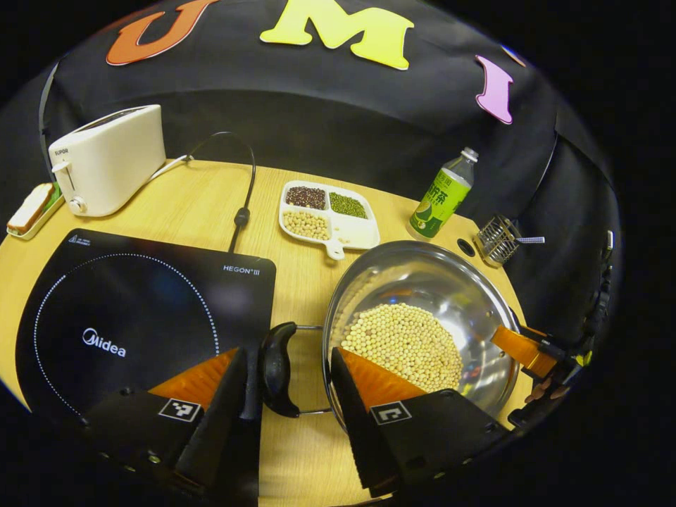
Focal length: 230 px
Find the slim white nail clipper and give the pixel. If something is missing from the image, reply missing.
missing
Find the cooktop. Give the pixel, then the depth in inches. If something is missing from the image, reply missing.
(130,317), 4 inches
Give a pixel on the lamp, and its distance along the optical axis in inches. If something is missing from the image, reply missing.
missing
